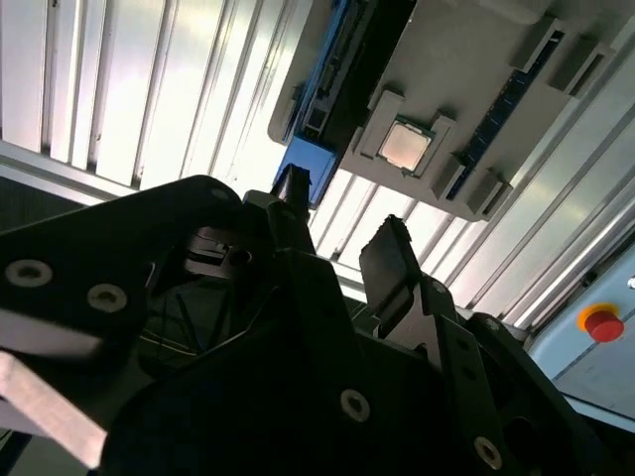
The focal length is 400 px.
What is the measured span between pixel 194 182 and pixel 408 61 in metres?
0.239

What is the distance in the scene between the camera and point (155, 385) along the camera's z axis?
61 millimetres

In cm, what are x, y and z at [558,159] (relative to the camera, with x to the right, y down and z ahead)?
(20.8, -6.6, 33.5)

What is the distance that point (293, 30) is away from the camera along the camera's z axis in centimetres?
29.0

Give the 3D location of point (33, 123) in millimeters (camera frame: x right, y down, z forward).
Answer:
(-241, -97, 333)

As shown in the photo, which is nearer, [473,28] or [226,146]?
[473,28]

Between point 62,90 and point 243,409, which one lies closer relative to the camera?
point 243,409

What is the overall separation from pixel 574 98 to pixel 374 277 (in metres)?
0.277

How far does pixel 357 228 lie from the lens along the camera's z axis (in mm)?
378

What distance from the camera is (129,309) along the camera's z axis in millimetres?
64

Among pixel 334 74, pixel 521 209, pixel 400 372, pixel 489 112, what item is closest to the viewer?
pixel 400 372

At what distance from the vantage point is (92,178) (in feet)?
1.166

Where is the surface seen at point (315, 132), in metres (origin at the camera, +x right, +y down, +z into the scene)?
(0.000, -0.045, 0.171)

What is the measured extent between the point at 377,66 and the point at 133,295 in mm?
131

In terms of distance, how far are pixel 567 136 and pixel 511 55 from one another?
0.302 ft

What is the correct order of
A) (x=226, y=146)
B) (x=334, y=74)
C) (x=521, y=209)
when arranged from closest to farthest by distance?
(x=334, y=74), (x=226, y=146), (x=521, y=209)

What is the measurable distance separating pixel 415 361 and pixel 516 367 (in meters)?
0.036

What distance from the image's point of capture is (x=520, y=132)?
0.316m

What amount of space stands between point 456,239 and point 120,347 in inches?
14.19

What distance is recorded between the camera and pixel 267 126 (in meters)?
0.328

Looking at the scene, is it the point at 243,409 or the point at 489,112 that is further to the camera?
the point at 489,112

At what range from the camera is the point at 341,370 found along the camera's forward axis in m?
0.068

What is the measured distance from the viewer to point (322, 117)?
0.551ft
